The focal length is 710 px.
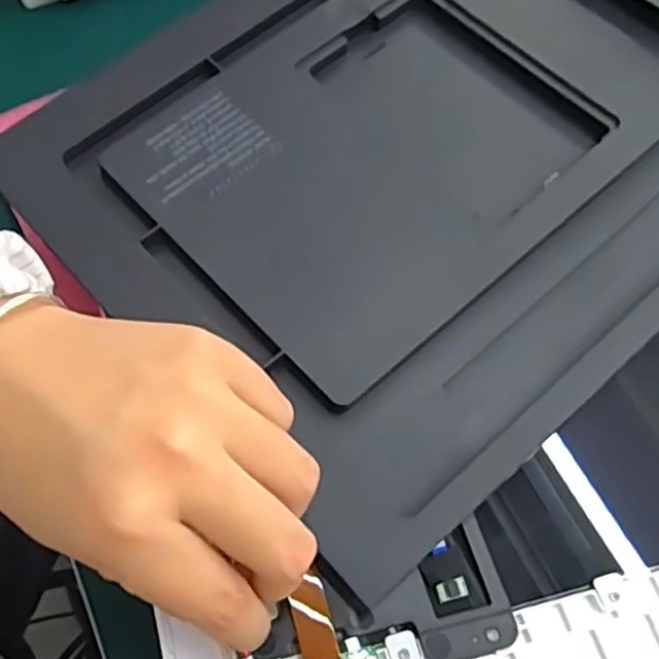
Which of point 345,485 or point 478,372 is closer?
point 345,485

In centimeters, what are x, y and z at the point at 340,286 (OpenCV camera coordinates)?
(0.3, -1.6, 28.1)

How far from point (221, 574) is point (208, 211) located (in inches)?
6.12

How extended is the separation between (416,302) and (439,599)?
0.11 meters

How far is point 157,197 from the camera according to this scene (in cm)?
29.1

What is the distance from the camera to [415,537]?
0.782ft

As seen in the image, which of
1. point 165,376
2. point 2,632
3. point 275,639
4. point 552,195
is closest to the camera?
point 165,376

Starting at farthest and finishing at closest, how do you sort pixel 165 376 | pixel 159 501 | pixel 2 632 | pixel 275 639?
pixel 2 632, pixel 275 639, pixel 165 376, pixel 159 501

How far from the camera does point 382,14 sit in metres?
0.35

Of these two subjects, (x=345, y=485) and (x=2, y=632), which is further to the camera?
(x=2, y=632)

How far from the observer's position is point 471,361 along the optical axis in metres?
0.28

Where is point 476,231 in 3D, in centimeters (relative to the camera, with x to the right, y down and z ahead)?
(5.8, -3.9, 29.7)

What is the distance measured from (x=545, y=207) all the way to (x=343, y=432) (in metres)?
0.13

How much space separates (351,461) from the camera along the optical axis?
0.26 m

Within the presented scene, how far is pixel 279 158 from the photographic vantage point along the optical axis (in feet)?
1.01

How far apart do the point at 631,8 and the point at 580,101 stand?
77 mm

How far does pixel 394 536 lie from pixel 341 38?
0.751 feet

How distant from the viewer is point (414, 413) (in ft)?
0.87

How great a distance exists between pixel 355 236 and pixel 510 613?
0.15 m

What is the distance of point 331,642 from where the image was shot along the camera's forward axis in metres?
0.23

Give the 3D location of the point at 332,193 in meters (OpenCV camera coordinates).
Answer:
(0.000, -0.056, 0.304)

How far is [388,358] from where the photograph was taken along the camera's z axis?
26.5 cm

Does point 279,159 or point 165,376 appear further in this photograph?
point 279,159
